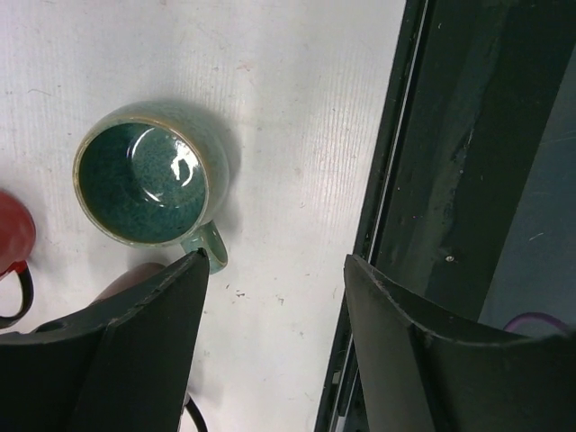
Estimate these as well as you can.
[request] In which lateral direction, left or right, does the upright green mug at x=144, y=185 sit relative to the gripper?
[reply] Left.
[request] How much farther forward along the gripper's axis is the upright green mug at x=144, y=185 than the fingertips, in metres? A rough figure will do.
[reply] 0.14 m.
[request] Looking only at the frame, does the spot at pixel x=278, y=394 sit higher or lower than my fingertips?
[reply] Lower.
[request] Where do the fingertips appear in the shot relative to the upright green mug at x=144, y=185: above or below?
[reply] Below.
